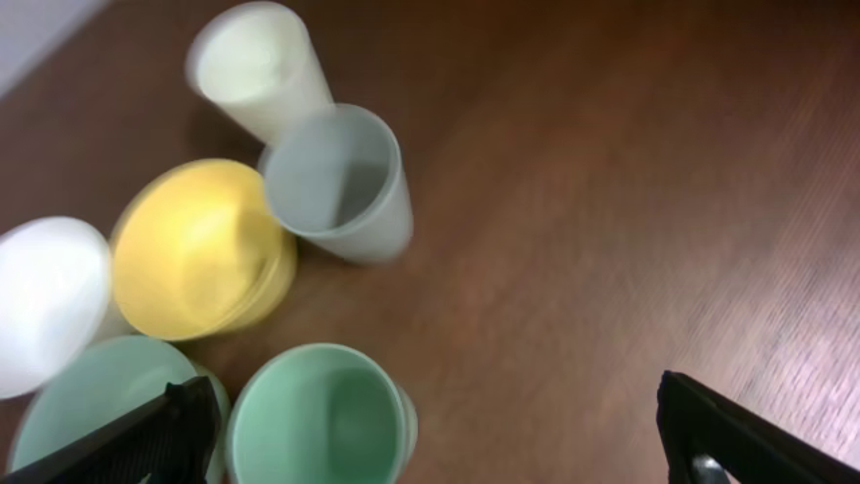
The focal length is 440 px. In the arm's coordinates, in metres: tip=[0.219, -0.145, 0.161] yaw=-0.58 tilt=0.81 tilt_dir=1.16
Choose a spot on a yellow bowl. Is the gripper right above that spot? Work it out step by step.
Yellow bowl: at (204, 249)
Where the gripper would land: (478, 405)
Offset right in the picture: about -0.198 m
Offset up in the picture: about 0.107 m
Picture right, in the arm's axes = (cos(yaw), sin(yaw)) = (cos(-0.58), sin(-0.58)) = (0.836, -0.548)
Picture up, in the arm's axes = (-sin(yaw), cos(yaw)) = (0.548, 0.836)
Move = offset right * picture right + offset up * picture up = -0.198 * (0.836, -0.548) + 0.107 * (0.548, 0.836) = (-0.107, 0.198) m
Goal = tip + move = (0.219, -0.145) + (-0.107, 0.198) = (0.112, 0.053) m
Length of the move = sqrt((-0.107)^2 + 0.198^2) = 0.225 m
Lined up (within 0.02 m)? 0.225 >= 0.02, so no
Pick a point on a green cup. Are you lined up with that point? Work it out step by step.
Green cup: at (324, 421)
Where the gripper would land: (478, 405)
Offset right in the picture: about -0.089 m
Offset up in the picture: about -0.009 m
Picture right, in the arm's axes = (cos(yaw), sin(yaw)) = (cos(-0.58), sin(-0.58)) = (0.836, -0.548)
Picture up, in the arm's axes = (-sin(yaw), cos(yaw)) = (0.548, 0.836)
Move = offset right * picture right + offset up * picture up = -0.089 * (0.836, -0.548) + (-0.009) * (0.548, 0.836) = (-0.079, 0.041) m
Goal = tip + move = (0.219, -0.145) + (-0.079, 0.041) = (0.140, -0.104) m
Length of the move = sqrt((-0.079)^2 + 0.041^2) = 0.089 m
Lined up (within 0.02 m)? 0.089 >= 0.02, so no
